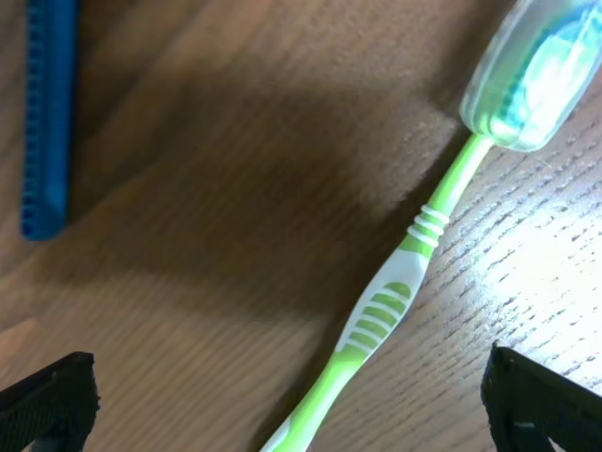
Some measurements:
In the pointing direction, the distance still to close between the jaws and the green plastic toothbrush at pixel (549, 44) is 0.8 inches.
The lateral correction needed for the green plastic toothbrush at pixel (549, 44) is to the right.
